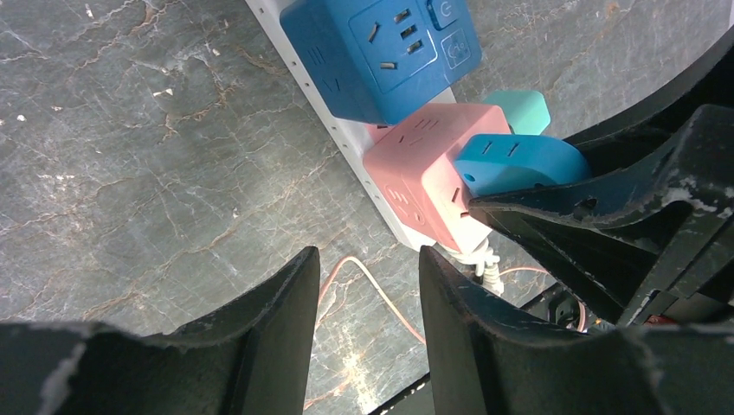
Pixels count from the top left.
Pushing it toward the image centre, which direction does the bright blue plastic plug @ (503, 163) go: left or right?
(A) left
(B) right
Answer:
A
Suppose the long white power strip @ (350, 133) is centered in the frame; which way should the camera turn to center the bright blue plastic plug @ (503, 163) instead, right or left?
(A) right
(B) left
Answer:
A
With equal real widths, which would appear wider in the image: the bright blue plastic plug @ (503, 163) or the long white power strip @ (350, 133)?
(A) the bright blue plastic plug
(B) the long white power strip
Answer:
A
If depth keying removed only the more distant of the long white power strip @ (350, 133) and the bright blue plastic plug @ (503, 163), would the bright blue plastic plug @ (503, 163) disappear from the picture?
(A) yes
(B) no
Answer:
B
